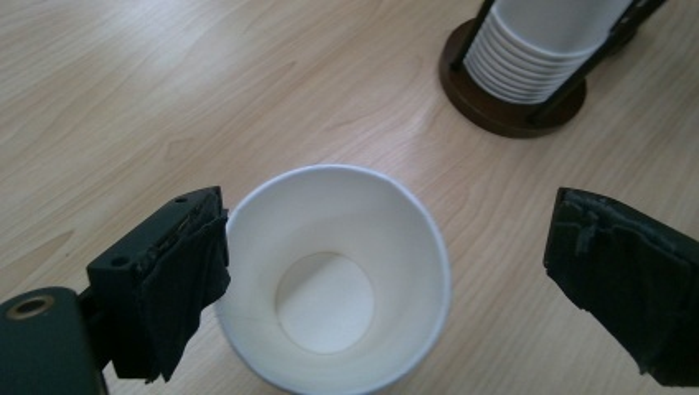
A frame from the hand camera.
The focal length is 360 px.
Looking at this photo, would you say pixel (422, 282) is nearer to the camera than the single white paper cup located at (333, 285)? Answer yes or no.
=> Yes
closer to camera: pixel (681, 89) or pixel (86, 204)? Answer in a sentence.
=> That would be pixel (86, 204).
I'm wondering how far pixel (365, 83) is from the single white paper cup located at (333, 285). Roughly is fine. Tell me briefly.
=> About 14 cm.
How distant is pixel (150, 56) from pixel (86, 204)? Roughly is fine. Tell me briefly.
=> 11 cm
